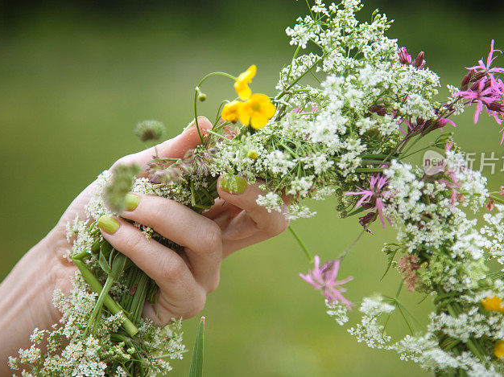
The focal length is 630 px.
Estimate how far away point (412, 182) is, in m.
0.320
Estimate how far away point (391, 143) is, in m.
0.344
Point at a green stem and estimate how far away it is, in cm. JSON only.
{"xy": [107, 298], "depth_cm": 37.2}
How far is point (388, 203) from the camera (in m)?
0.333
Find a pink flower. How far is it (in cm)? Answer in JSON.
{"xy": [488, 91], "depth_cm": 33.4}
